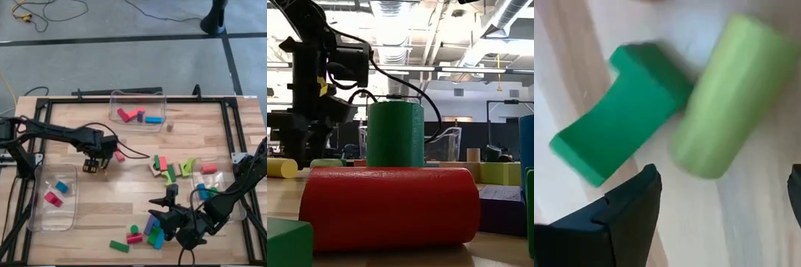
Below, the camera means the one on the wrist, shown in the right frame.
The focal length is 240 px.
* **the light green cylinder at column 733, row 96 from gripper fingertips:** 4.3 centimeters.
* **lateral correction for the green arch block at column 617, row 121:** Left.
